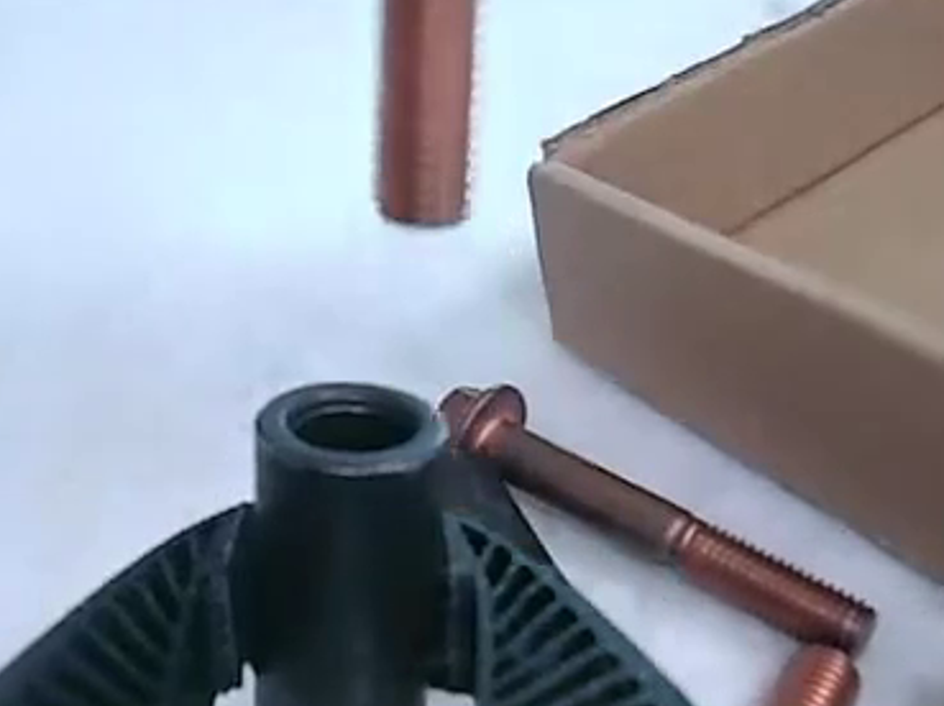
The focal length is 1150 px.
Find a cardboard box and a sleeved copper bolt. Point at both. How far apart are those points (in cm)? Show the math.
Cardboard box: pixel (850, 246), depth ≈ 24.1 cm
Sleeved copper bolt: pixel (725, 566), depth ≈ 16.8 cm
Difference in the image plane ≈ 7.3 cm
Depth difference = 24.1 - 16.8 = 7.3 cm
Total distance = √(difference in the image plane² + depth difference²) = √(7.3² + 7.3²) = 10.3 cm
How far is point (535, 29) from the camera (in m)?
0.358
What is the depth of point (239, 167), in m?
0.308
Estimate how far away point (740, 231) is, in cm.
25.1
